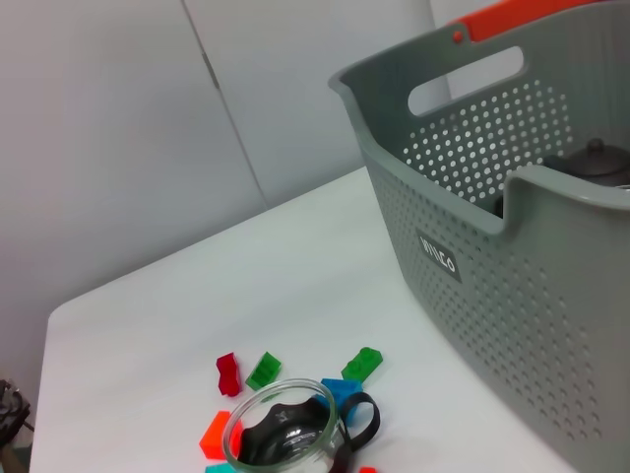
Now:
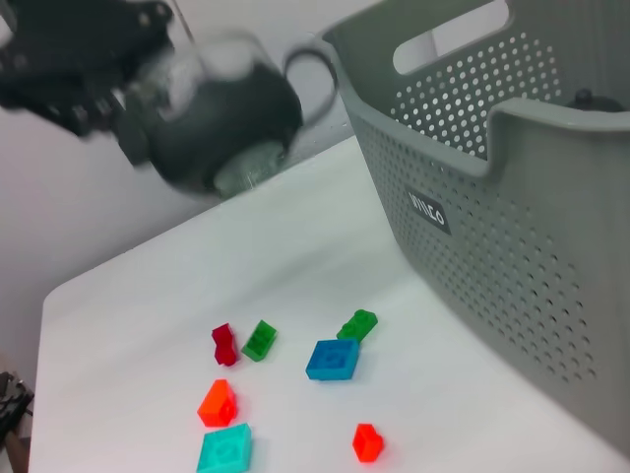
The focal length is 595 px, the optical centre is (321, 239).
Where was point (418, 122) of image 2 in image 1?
[430, 162]
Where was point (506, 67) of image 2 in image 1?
[519, 112]
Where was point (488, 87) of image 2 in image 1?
[501, 131]
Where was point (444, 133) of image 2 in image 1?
[455, 174]
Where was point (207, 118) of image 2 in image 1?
moved
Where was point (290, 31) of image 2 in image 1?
[307, 62]
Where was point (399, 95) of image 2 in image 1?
[412, 135]
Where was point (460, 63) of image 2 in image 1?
[473, 107]
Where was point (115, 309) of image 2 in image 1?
[120, 331]
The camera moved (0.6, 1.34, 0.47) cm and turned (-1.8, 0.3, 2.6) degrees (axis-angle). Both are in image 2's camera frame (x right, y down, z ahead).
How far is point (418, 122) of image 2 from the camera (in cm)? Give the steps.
Match in image 1: (430, 162)
Lens distortion: small
Without the rotation = (430, 162) rotated by (1.8, -0.3, -2.6) degrees = (423, 138)
Parallax in y = 138 - 122 = 16 px
Pixels from centre = 138 - 239 = -101 px
Depth = (focal length · move down - pixels from centre · move ahead) / parallax = (595 · 1.34 - (-101) · 0.47) / 16 = (797.3 - (-47.47)) / 16 = 844.77 / 16 = 52.8 cm
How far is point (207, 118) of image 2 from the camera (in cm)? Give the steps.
Match in image 1: it moved, so can't triangulate
Estimated depth ≈ 31.8 cm
